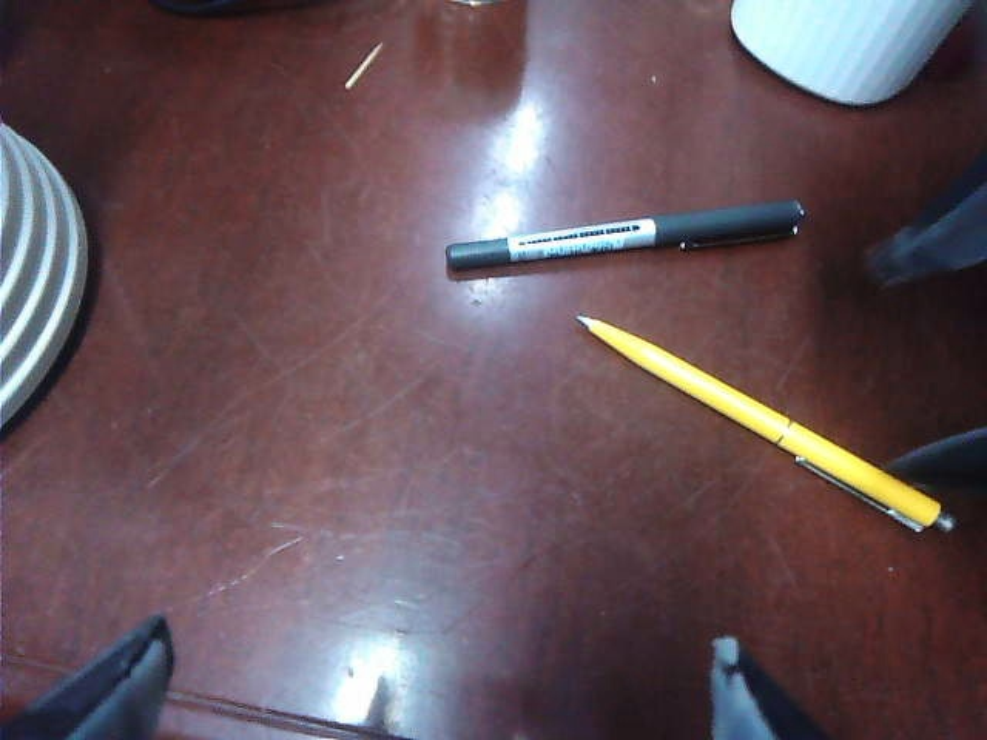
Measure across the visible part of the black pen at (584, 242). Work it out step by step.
Actual span ≈ 13.4 cm
Opposite edges: (448, 258), (803, 217)
Apparent span = √((803 - 448)² + (258 - 217)²) = 357 px
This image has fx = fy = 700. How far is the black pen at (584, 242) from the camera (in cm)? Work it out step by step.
Distance = focal length × actual span / apparent span = 700 × 13.4 / 357 = 26.3 cm
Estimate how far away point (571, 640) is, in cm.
21.0
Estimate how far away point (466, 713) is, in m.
0.202
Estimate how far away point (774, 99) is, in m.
0.303
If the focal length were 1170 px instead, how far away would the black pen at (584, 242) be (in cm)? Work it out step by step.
Distance = focal length × actual span / apparent span = 1170 × 13.4 / 357 = 43.9 cm
